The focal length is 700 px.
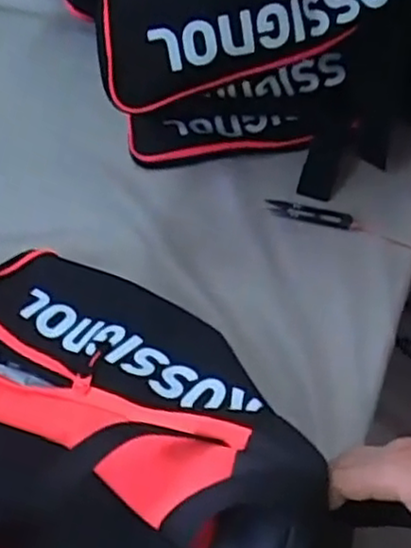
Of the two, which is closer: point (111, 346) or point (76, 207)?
point (111, 346)

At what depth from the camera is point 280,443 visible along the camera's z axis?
0.495 metres

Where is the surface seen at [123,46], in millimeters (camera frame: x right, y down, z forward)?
(-77, -213, 646)

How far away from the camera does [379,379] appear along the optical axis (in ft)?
2.260

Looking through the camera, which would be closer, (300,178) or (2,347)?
(2,347)

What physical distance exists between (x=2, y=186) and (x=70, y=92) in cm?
15.2

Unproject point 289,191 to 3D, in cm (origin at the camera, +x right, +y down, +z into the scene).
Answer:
(9.6, -9.5, 81.0)

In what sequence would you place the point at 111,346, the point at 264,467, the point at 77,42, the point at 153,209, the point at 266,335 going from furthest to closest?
the point at 77,42 → the point at 153,209 → the point at 266,335 → the point at 111,346 → the point at 264,467

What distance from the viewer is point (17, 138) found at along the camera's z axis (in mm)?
862

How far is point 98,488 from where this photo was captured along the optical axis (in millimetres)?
500

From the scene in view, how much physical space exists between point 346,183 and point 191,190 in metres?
0.177

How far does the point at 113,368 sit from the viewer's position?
593 mm

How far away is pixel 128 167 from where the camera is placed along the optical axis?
0.831m

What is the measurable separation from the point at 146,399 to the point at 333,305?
25.7 cm

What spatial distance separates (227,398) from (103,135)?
0.407 meters

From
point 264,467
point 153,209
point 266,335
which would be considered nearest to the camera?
point 264,467

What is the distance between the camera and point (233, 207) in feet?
2.636

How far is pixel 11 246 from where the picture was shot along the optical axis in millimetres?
788

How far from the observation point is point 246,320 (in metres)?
0.719

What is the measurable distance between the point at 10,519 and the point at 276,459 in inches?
7.38

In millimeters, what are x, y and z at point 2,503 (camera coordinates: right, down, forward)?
(-143, 161, 502)

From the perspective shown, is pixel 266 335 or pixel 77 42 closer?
pixel 266 335

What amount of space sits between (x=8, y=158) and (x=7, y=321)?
0.926ft
